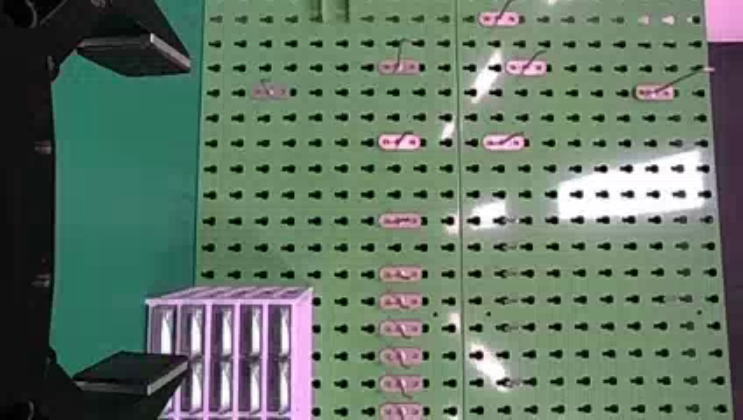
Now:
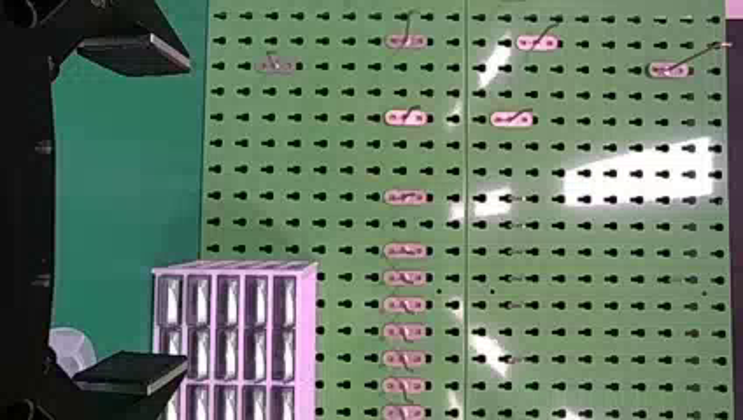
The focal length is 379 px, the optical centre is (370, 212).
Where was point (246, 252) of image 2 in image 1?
[241, 278]
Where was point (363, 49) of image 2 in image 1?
[356, 75]
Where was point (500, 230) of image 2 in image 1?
[494, 252]
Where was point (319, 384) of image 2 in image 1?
[316, 411]
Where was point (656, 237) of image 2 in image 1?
[649, 256]
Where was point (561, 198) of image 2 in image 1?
[554, 219]
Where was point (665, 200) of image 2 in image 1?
[656, 220]
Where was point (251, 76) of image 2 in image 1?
[245, 102]
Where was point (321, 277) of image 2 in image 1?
[317, 302]
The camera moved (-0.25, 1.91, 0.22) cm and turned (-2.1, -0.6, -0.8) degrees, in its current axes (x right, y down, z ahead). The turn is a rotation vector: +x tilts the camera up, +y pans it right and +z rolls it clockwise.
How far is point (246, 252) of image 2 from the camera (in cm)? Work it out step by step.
Same point in image 1: (241, 278)
Lens distortion: small
Without the rotation = (241, 278) rotated by (2.1, 0.6, 0.8) degrees = (245, 262)
Shift in y = 262 - 252 = 10 px
Pixels from centre = 262 - 212 = 50 px
Depth = (focal length · move down - pixels from centre · move ahead) / shift = (379 · 1.91 - 50 · 0.22) / 10 = (723.89 - 11) / 10 = 712.89 / 10 = 71.3 cm
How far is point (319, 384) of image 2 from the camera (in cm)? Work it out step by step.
Same point in image 1: (316, 411)
Lens distortion: small
Without the rotation = (316, 411) rotated by (2.1, 0.6, 0.8) degrees = (318, 393)
Shift in y = 393 - 384 = 9 px, too small to triangulate
Depth ≈ 71.4 cm
